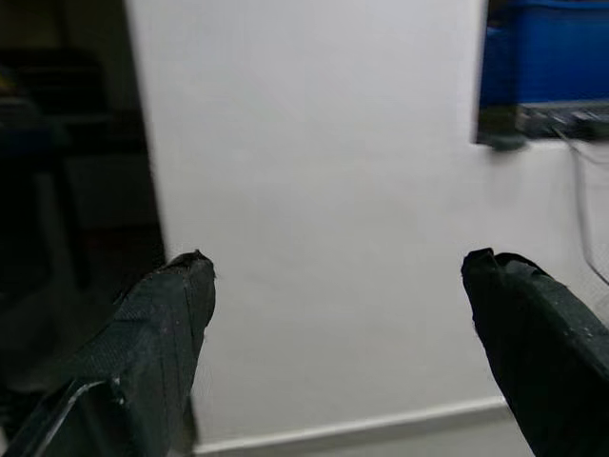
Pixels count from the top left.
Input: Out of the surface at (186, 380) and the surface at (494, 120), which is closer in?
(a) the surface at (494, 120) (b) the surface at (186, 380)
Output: b
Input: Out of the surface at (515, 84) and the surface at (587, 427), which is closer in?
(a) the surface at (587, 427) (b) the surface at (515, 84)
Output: a
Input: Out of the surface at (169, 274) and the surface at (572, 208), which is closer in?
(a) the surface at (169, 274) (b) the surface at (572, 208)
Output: a
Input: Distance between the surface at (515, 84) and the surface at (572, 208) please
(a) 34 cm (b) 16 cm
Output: a
